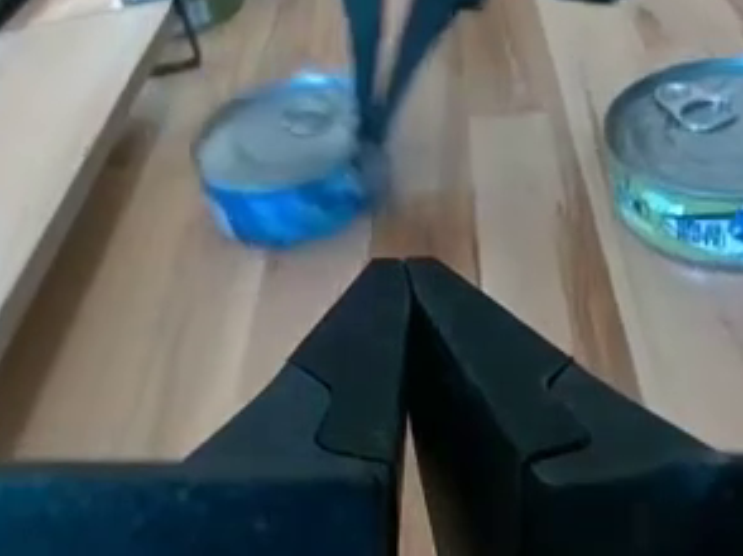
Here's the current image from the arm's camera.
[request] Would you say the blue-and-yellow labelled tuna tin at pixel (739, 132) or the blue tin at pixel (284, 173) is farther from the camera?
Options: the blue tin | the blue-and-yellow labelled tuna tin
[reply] the blue tin
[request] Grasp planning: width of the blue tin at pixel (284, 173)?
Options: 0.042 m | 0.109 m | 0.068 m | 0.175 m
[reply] 0.068 m
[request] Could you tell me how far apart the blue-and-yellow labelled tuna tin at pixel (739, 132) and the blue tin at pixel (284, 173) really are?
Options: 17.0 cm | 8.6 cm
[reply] 17.0 cm
